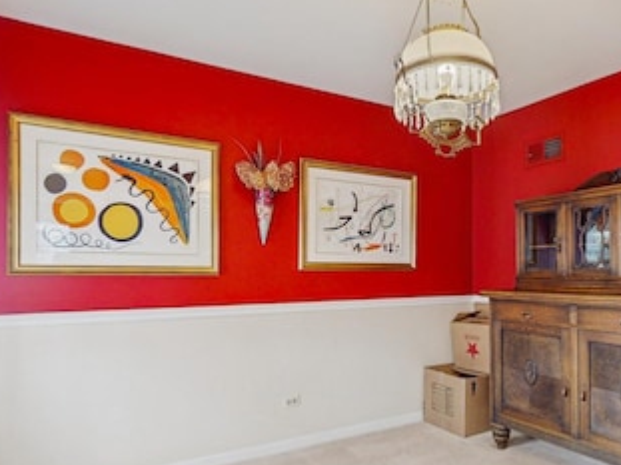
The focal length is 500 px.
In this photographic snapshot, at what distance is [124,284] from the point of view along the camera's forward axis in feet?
9.85

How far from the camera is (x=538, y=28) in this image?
260 cm

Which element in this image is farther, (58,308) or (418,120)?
(58,308)

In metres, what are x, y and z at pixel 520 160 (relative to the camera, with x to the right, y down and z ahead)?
(1.66, -0.56, 3.76)

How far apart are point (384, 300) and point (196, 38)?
2097 millimetres

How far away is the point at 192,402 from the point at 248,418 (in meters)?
0.37

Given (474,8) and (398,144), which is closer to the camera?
(474,8)

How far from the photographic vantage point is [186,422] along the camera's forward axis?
9.98 feet

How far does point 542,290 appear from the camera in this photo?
3.03 m

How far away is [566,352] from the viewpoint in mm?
2591

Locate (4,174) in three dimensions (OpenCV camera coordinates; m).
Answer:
(-1.49, -0.27, 2.81)

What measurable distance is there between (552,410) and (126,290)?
99.9 inches

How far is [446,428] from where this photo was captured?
3456 millimetres

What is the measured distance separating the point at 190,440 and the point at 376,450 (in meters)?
1.16

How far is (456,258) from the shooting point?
13.4 feet

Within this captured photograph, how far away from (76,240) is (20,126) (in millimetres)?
616

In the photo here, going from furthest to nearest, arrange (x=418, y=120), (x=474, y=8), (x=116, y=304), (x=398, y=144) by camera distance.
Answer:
1. (x=398, y=144)
2. (x=116, y=304)
3. (x=474, y=8)
4. (x=418, y=120)

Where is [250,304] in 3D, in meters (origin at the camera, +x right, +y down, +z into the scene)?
(-0.36, 0.48, 3.31)

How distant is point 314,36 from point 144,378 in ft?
7.02

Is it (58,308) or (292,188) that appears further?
(292,188)

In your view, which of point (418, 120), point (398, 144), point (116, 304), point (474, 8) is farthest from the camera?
point (398, 144)

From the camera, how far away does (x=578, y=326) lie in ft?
8.32

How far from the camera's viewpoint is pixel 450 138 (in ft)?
6.25
